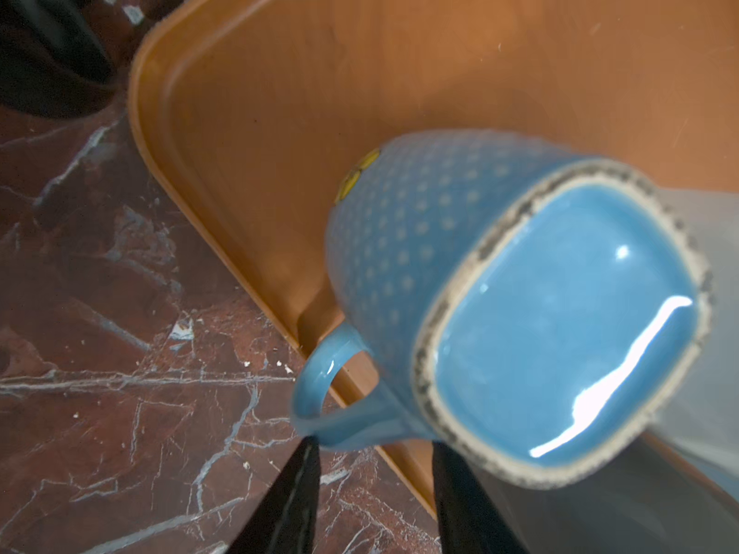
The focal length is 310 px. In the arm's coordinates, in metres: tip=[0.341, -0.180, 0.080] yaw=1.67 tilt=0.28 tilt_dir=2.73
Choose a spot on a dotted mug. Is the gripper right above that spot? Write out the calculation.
Dotted mug: pixel (519, 272)
Spot straight below the gripper: (355, 350)
Error right in the picture ~ 0.016 m
Error up in the picture ~ 0.061 m
Picture right, in the arm's axes = (cos(yaw), sin(yaw)) = (cos(1.67), sin(1.67)) = (-0.099, 0.995)
Picture up, in the arm's axes = (-sin(yaw), cos(yaw)) = (-0.995, -0.099)
Move = error right * picture right + error up * picture up = 0.016 * (-0.099, 0.995) + 0.061 * (-0.995, -0.099) = (-0.062, 0.010) m
Target = tip + move = (0.341, -0.180) + (-0.062, 0.010) = (0.279, -0.170) m
Length of the move = sqrt((-0.062)**2 + 0.010**2) = 0.063 m
Lined up (within 0.02 m)? 0.063 >= 0.02, so no
